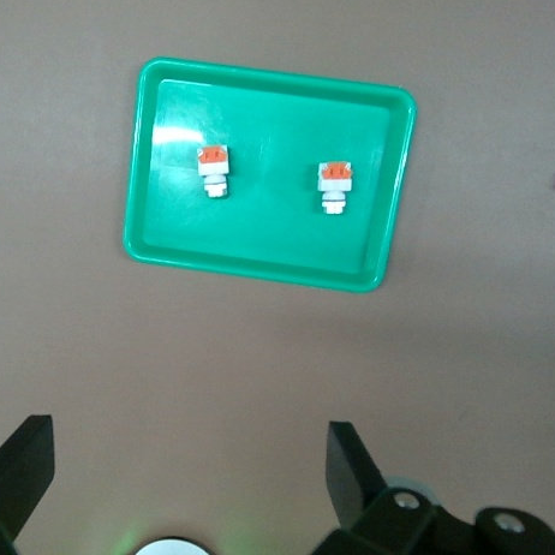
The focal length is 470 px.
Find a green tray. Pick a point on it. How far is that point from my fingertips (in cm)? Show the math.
Where the fingertips would meet: at (190, 447), depth ≈ 16.4 cm
Green tray: at (270, 249), depth ≈ 61.9 cm
Forward = object depth - fingertip depth = 61.9 - 16.4 = 45.5 cm
Right of the fingertips ≈ 7.8 cm
Down from the fingertips ≈ -9.2 cm
Straight-line distance = √(forward² + right² + down²) = √(45.5² + 7.8² + (-9.2)²) = 47.1 cm
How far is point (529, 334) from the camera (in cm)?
62.1
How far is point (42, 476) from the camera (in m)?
0.145
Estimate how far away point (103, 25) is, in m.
0.575
